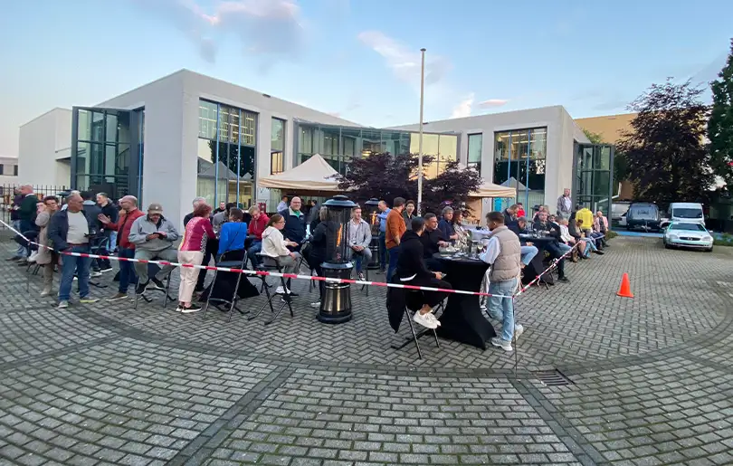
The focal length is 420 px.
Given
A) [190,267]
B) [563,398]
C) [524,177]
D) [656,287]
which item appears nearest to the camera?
[563,398]

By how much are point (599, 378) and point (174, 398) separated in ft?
13.8

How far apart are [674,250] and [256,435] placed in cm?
2083

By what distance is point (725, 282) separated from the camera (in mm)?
10602

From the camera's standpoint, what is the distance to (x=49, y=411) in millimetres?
3434

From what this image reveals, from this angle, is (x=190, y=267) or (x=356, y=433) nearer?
(x=356, y=433)

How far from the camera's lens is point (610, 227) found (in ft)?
104

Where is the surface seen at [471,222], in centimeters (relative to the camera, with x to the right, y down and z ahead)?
(537, -55, 2134)

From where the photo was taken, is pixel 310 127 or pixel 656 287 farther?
pixel 310 127

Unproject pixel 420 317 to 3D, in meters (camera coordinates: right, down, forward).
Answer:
(0.65, 1.01, 5.02)

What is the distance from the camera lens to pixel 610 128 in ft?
178

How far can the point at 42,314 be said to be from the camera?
20.0ft

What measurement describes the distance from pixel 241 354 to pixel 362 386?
1.58 metres

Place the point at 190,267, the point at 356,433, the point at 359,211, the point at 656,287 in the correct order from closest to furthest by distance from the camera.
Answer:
1. the point at 356,433
2. the point at 190,267
3. the point at 359,211
4. the point at 656,287

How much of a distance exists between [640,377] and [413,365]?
2.41 meters

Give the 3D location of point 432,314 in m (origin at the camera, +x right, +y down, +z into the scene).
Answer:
(0.80, 1.00, 5.12)

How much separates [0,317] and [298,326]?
420 cm

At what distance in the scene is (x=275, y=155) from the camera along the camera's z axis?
74.3ft

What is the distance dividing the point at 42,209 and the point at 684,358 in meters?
11.5

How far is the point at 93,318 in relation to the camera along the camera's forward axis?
6016mm

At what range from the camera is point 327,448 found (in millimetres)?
3000

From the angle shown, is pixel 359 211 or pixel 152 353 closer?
pixel 152 353

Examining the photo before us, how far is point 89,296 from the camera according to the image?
7.21 meters
